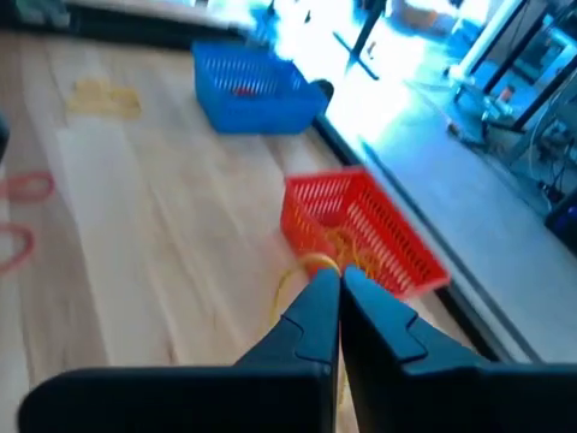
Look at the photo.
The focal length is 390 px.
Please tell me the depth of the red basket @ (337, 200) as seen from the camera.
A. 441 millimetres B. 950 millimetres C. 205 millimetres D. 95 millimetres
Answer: A. 441 millimetres
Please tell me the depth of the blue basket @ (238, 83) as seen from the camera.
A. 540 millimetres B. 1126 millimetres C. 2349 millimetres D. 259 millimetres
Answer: A. 540 millimetres
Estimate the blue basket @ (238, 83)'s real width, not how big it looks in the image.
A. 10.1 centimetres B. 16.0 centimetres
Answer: B. 16.0 centimetres
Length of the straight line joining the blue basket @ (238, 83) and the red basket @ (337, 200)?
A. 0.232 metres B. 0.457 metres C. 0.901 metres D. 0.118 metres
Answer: A. 0.232 metres
